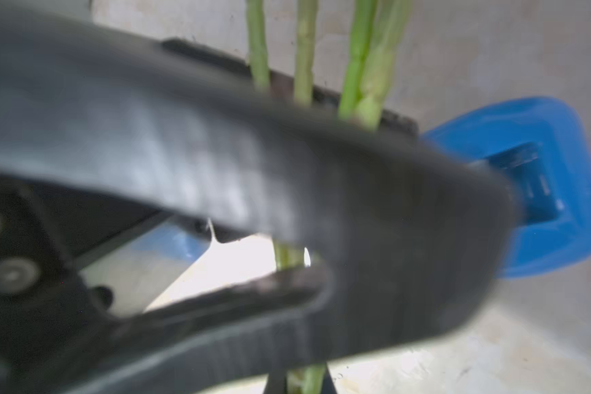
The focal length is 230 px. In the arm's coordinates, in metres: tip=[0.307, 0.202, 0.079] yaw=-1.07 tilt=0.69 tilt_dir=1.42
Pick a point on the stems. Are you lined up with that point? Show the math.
Stems: at (306, 384)
Where the gripper would land if lowered straight down: (357, 286)
Gap right in the image ≈ 0.016 m (measured in the arm's xy plane; from this camera angle, the point appears left of the landing spot)
Gap up in the image ≈ 0.005 m (measured in the arm's xy plane; from this camera angle, the point appears below the landing spot)
Image right, in the arm's axes = (cos(yaw), sin(yaw)) = (cos(-1.07), sin(-1.07)) = (0.480, -0.877)
Image up, in the arm's axes = (-sin(yaw), cos(yaw)) = (0.877, 0.480)
Move = gap right * image right + gap up * image up = 0.016 * (0.480, -0.877) + 0.005 * (0.877, 0.480) = (0.012, -0.012) m
Goal = tip + move = (0.307, 0.202) + (0.012, -0.012) = (0.319, 0.190) m
Distance to move = sqrt(0.012^2 + (-0.012)^2) = 0.017 m
Lined up (within 0.02 m)? 0.017 < 0.02, so yes
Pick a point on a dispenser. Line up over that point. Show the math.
Dispenser: at (559, 198)
Where the gripper would land if lowered straight down: (357, 286)
Gap right in the image ≈ 0.076 m
Gap up in the image ≈ 0.056 m
Image right, in the arm's axes = (cos(yaw), sin(yaw)) = (cos(-1.07), sin(-1.07)) = (0.480, -0.877)
Image up, in the arm's axes = (-sin(yaw), cos(yaw)) = (0.877, 0.480)
Move = gap right * image right + gap up * image up = 0.076 * (0.480, -0.877) + 0.056 * (0.877, 0.480) = (0.086, -0.040) m
Goal = tip + move = (0.307, 0.202) + (0.086, -0.040) = (0.393, 0.162) m
Distance to move = sqrt(0.086^2 + (-0.040)^2) = 0.095 m
Lined up to begin with (within 0.02 m)? 0.095 >= 0.02, so no
